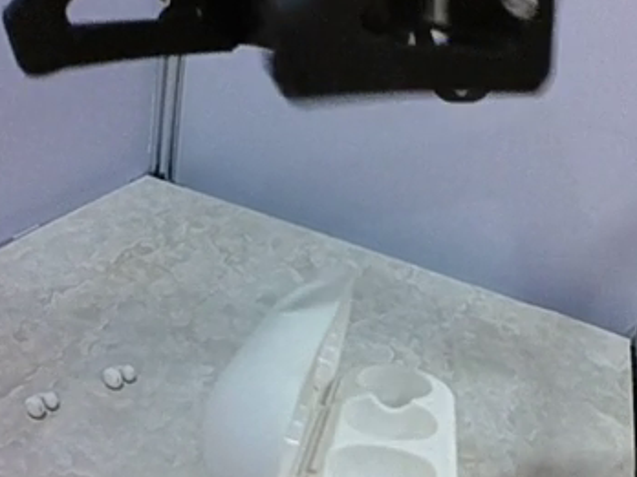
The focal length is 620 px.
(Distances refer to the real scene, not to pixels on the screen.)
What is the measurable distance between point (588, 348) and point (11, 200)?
0.697 meters

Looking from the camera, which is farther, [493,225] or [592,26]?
[493,225]

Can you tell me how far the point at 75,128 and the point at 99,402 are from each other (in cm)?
41.1

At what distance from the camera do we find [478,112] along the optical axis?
738 mm

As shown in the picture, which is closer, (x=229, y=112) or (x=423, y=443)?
(x=423, y=443)

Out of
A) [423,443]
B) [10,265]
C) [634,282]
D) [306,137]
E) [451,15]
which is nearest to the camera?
[423,443]

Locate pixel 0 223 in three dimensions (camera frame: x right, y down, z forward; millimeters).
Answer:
(-376, -20, 674)

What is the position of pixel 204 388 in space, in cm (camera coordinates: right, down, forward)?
(-9.8, 12.7, 51.5)

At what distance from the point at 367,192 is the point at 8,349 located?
0.503 metres

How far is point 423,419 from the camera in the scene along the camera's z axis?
9.7 centimetres

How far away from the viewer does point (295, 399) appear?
8.0 centimetres

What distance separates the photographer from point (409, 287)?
0.719 metres

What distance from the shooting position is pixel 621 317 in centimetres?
74.4

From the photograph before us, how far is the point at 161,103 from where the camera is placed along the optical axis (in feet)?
2.968

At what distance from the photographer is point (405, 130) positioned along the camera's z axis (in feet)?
2.578

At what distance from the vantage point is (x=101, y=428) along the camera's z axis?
45.1 centimetres

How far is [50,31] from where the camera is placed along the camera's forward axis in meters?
0.117

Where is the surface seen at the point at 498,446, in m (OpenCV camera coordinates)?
(0.154, 0.179, 0.498)

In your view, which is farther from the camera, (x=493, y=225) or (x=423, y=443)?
(x=493, y=225)

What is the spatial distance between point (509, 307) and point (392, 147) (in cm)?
25.6

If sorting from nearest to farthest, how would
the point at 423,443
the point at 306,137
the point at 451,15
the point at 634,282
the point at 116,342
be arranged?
the point at 423,443
the point at 451,15
the point at 116,342
the point at 634,282
the point at 306,137

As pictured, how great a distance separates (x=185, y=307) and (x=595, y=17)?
1.821 feet

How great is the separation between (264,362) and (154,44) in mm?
93
